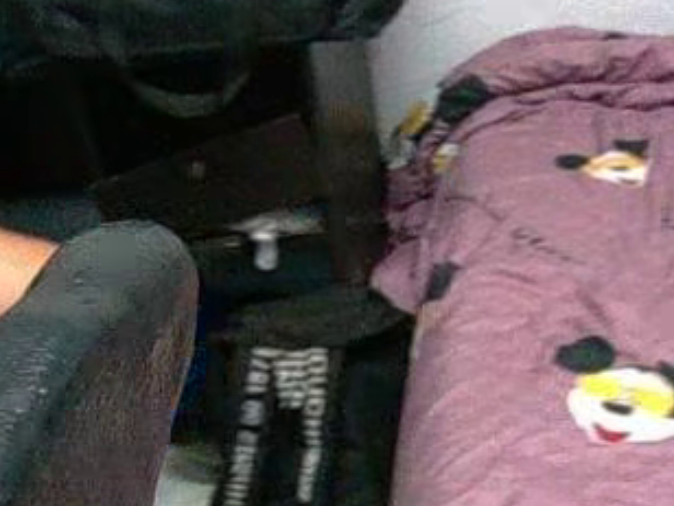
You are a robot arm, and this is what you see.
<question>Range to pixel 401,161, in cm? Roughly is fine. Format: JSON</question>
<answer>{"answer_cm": 136}</answer>
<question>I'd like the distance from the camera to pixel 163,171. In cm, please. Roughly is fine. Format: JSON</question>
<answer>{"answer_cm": 109}</answer>
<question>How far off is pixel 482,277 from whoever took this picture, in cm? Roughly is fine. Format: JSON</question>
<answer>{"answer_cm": 91}</answer>
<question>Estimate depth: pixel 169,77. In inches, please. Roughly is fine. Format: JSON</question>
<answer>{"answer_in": 40}</answer>
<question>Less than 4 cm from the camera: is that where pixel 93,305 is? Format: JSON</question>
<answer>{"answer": false}</answer>
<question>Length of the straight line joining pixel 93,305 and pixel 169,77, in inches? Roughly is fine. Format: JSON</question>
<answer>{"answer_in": 39}</answer>
